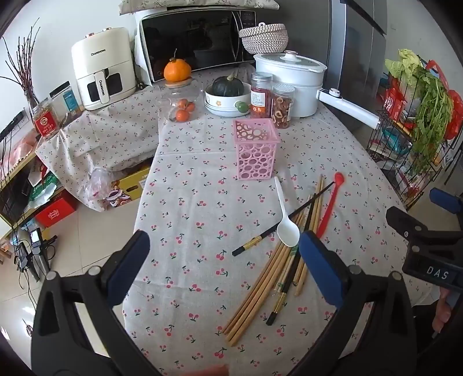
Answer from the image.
<question>width check, the pink perforated holder vs 30mm: is it wider</question>
<answer>yes</answer>
<question>Report the longest visible dimension of the pink perforated holder. I need it in millimeters. A rough figure will do.</question>
<answer>118mm</answer>
<question>So how far is the white pot @ (x=304, y=73) from the dark squash @ (x=224, y=86)? I need it in millimeters. A rough figure will do.</question>
<answer>234mm</answer>
